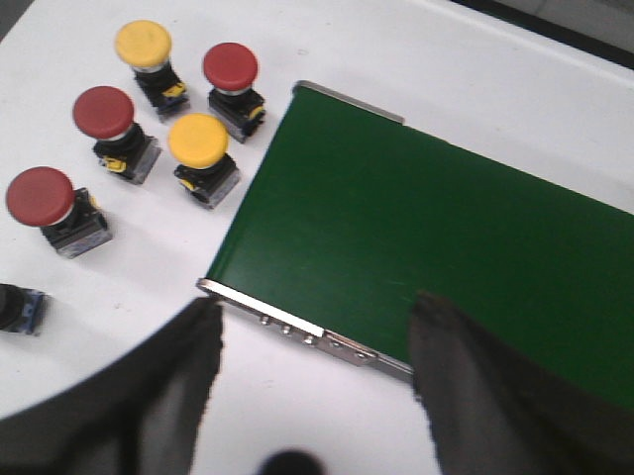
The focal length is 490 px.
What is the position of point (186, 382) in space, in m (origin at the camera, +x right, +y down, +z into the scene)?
(-0.022, 0.027, 0.081)

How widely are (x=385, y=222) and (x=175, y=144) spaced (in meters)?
0.142

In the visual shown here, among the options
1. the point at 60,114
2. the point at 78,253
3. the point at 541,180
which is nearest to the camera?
the point at 541,180

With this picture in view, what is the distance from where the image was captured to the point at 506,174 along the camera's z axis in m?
0.329

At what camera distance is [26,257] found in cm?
35.3

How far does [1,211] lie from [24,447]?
36.3 cm

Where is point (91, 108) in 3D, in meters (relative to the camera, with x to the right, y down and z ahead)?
(-0.144, -0.070, 0.314)

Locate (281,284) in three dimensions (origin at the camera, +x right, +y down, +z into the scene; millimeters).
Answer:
(-21, 40, 290)

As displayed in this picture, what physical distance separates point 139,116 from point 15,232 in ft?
0.413

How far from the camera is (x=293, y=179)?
31.5cm

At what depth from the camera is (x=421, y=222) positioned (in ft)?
1.025

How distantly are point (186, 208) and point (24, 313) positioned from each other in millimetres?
126

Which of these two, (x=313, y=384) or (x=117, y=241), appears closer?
(x=313, y=384)

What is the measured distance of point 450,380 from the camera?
0.256 feet

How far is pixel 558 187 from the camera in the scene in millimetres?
329

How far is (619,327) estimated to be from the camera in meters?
0.299

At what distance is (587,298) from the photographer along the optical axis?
30.4cm

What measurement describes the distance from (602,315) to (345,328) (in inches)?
6.26

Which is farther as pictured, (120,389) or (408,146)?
(408,146)

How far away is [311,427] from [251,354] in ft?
0.207

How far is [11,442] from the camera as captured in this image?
6.2cm

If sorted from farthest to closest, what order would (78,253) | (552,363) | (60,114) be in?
(60,114)
(78,253)
(552,363)

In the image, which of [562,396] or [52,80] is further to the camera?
[52,80]
